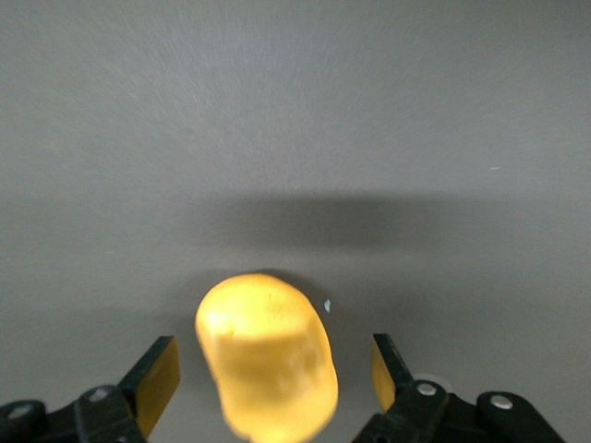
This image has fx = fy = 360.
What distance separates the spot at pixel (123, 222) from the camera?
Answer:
19.7 cm
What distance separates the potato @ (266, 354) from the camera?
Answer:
16.8 cm
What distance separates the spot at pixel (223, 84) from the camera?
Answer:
18.6 cm
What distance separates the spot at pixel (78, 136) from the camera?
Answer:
18.7 cm
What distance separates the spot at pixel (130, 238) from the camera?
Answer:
19.9 cm
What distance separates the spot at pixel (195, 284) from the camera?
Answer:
20.6 cm
